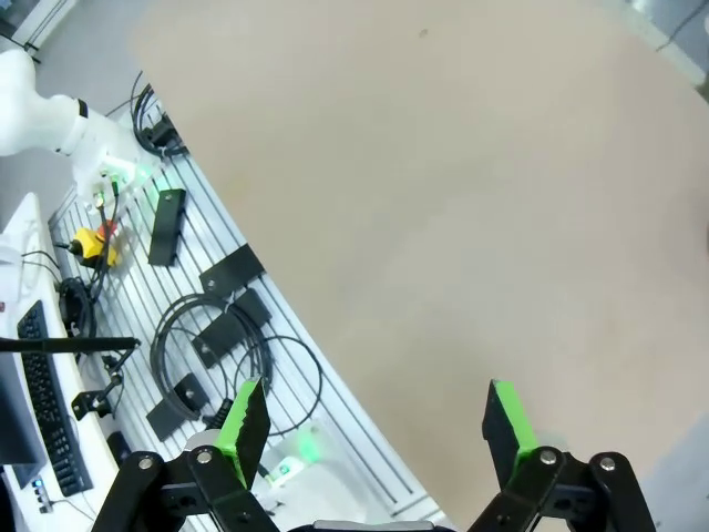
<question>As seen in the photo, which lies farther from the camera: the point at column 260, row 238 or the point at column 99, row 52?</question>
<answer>the point at column 99, row 52</answer>
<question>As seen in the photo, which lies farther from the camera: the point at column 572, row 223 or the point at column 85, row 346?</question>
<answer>the point at column 85, row 346</answer>
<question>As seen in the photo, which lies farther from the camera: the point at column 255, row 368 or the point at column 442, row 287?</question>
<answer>the point at column 255, row 368</answer>
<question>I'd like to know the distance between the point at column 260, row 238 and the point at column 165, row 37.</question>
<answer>505 mm</answer>
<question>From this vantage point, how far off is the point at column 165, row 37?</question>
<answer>621 mm</answer>
